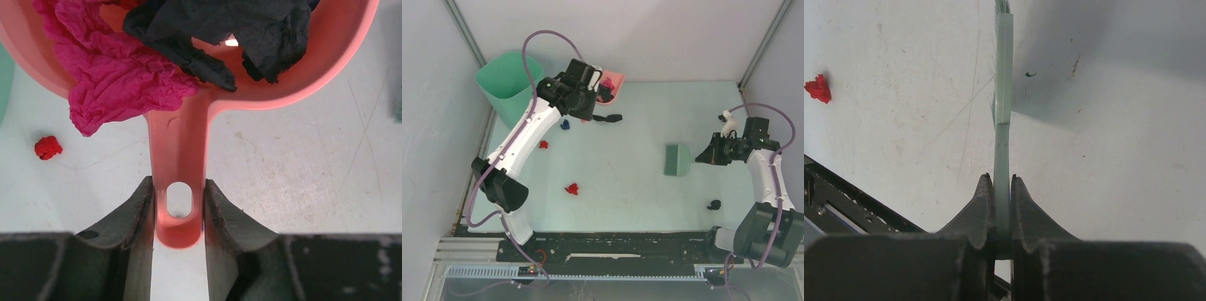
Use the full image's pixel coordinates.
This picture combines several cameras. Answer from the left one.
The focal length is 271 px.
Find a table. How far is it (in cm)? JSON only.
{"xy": [307, 169], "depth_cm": 39.9}
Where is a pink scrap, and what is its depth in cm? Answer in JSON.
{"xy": [119, 69], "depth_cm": 10.3}
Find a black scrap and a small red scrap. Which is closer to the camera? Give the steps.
Black scrap: pixel (213, 31), depth: about 9.6 cm
Small red scrap: pixel (48, 147), depth: about 38.3 cm
Depths: 9.6 < 38.3
Closer to the camera: black scrap
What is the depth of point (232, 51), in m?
0.123
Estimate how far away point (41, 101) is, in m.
0.386
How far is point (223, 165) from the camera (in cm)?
40.1
